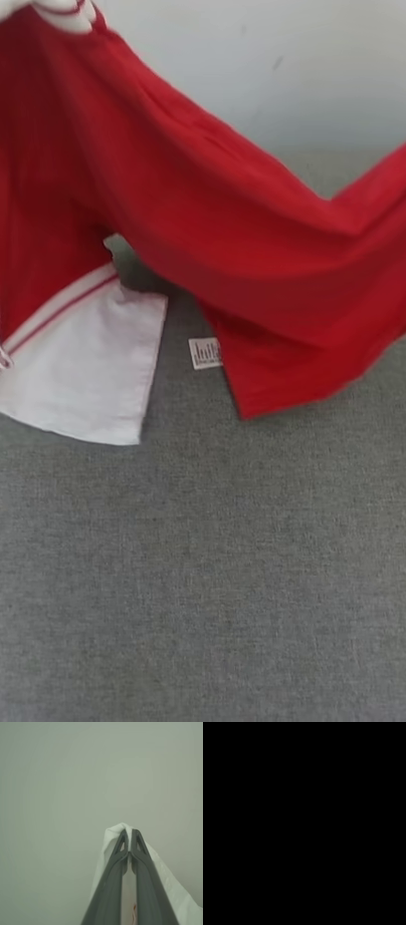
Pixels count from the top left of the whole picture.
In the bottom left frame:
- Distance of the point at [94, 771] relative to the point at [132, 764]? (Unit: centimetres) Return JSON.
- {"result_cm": 11.5}
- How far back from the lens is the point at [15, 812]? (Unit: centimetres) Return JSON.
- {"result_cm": 41.3}
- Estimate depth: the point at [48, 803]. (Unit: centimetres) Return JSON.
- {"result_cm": 41.1}
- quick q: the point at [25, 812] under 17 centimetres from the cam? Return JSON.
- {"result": false}
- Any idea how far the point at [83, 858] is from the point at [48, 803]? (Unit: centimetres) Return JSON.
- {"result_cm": 18.6}
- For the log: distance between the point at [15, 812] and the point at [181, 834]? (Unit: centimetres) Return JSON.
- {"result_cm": 50.5}
